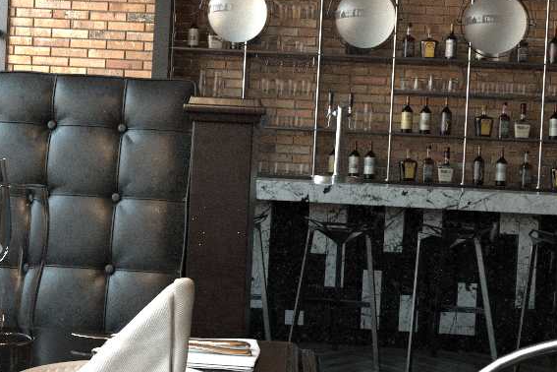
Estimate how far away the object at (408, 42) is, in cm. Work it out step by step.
Endpoints: (409, 23), (408, 57)
True size ≈ 26.8 cm
Apparent size = √((409 - 408)² + (57 - 23)²) = 34 px
Focal length ≈ 870 px
Depth = focal length × true size / apparent size = 870 × 26.8 / 34 = 685.8 cm
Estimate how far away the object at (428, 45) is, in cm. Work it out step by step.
Endpoints: (428, 27), (428, 59)
True size ≈ 25.1 cm
Apparent size = 59 - 27 = 32 px
Depth = focal length × true size / apparent size = 870 × 25.1 / 32 = 682.4 cm
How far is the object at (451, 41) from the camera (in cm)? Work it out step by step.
Endpoints: (451, 23), (450, 59)
True size ≈ 28.3 cm
Apparent size = √((451 - 450)² + (59 - 23)²) = 36 px
Depth = focal length × true size / apparent size = 870 × 28.3 / 36 = 683.9 cm
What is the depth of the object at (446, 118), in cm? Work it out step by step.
Endpoints: (447, 97), (446, 135)
True size ≈ 29.1 cm
Apparent size = √((447 - 446)² + (135 - 97)²) = 38 px
Depth = focal length × true size / apparent size = 870 × 29.1 / 38 = 666.2 cm
